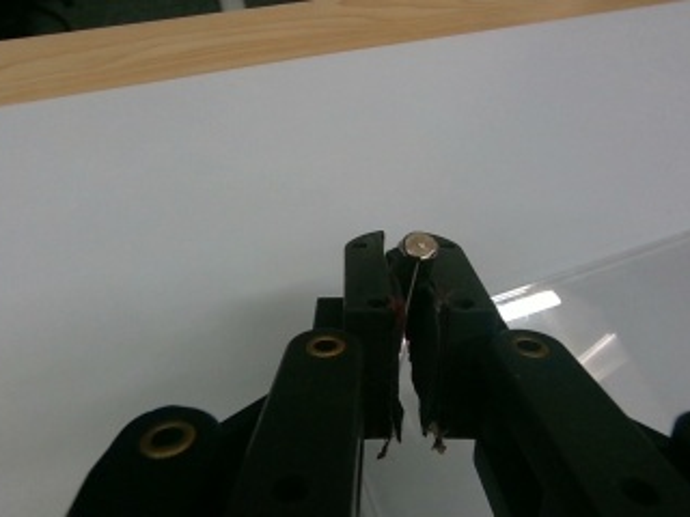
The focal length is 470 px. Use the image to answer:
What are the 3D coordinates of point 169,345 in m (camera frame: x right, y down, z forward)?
(-0.053, 0.026, 0.141)

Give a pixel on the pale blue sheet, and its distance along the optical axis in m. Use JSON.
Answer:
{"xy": [115, 216], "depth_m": 0.167}

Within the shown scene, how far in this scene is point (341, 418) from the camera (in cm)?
5.9

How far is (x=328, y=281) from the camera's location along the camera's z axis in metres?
0.15

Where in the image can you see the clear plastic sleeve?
(675, 291)

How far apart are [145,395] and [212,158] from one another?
93 millimetres

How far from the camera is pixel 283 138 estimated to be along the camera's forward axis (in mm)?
192

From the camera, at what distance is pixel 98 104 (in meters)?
0.20

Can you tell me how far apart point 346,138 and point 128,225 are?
0.293 feet

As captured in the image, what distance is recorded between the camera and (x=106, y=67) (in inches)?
9.64

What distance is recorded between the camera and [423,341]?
0.288 ft

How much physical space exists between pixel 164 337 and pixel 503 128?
15.7 cm

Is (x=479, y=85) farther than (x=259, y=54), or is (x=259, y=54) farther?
(x=259, y=54)

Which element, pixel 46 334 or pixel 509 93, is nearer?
pixel 46 334

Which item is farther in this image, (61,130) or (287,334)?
(61,130)

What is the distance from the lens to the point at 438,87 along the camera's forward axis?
8.41 inches

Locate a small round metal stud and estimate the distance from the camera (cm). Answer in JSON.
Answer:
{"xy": [419, 244], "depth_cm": 9.8}

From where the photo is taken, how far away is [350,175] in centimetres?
18.1

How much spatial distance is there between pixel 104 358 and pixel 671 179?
0.22m

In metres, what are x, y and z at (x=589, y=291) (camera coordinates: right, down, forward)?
(0.083, 0.011, 0.156)
